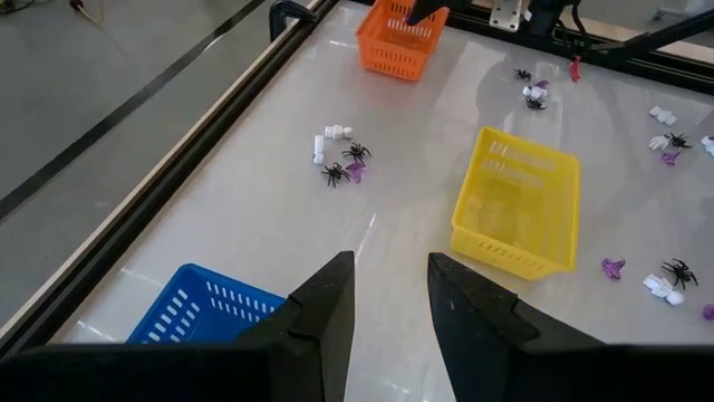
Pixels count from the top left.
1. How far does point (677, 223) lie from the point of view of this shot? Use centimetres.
Approx. 42.7 cm
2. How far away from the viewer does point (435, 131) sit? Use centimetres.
Approx. 48.4 cm
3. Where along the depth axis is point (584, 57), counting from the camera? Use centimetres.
Approx. 61.8 cm
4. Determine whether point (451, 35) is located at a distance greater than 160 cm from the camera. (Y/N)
N
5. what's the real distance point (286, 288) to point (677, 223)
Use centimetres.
Approx. 46.0 cm
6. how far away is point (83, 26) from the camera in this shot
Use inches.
Approx. 81.2 in
